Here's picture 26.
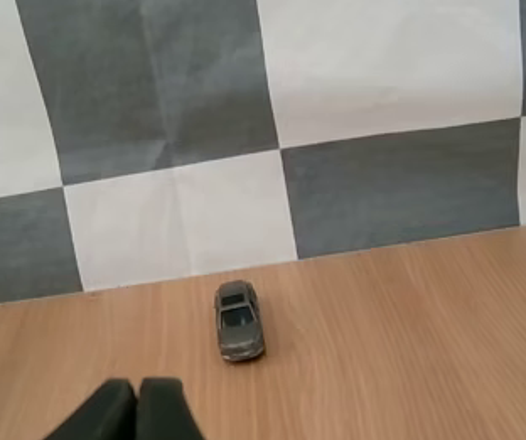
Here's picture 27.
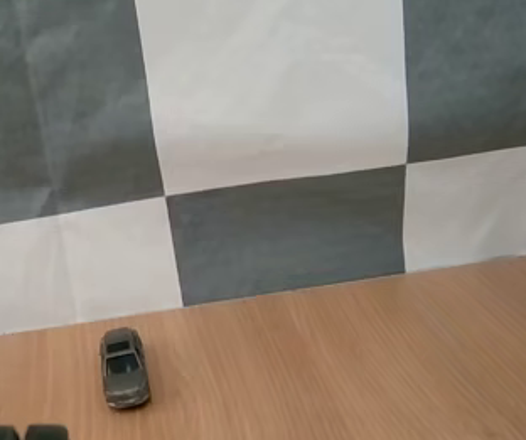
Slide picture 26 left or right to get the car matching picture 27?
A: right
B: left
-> B
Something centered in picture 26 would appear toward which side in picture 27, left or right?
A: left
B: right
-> A
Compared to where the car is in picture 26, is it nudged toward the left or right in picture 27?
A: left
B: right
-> A
